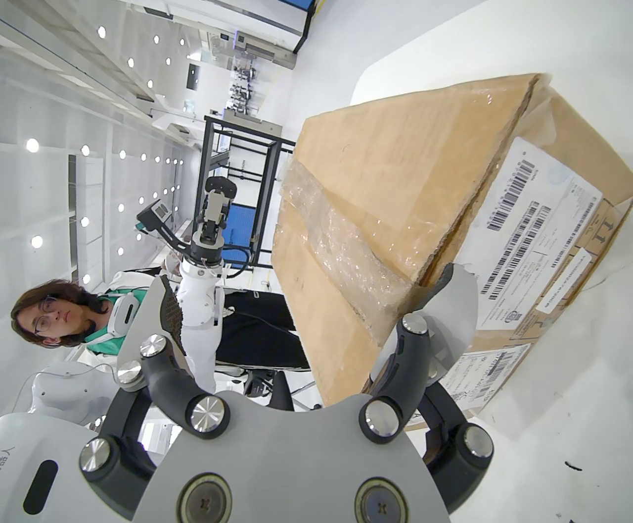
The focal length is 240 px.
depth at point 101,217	436.1 cm.
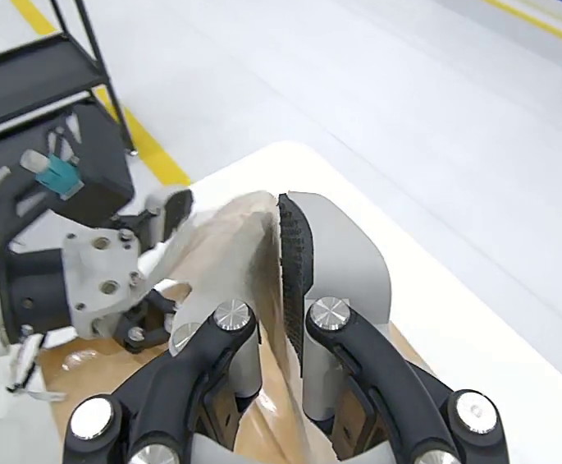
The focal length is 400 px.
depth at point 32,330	25.6 cm.
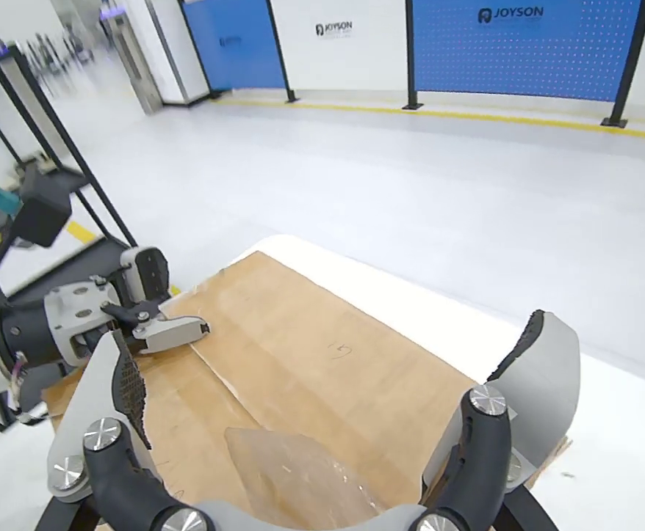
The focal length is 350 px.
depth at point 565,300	124.4 cm.
